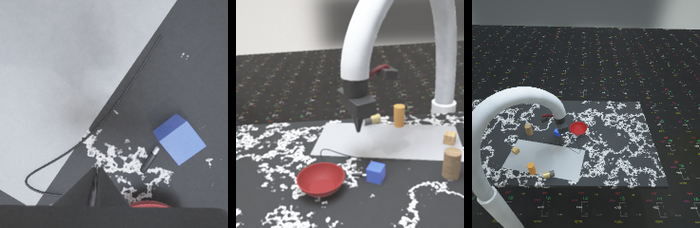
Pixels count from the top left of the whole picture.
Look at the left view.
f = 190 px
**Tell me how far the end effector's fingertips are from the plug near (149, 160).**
Around 4.3 in, I'd say.

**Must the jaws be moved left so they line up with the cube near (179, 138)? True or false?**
false

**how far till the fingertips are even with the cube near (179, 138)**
2.2 in forward.

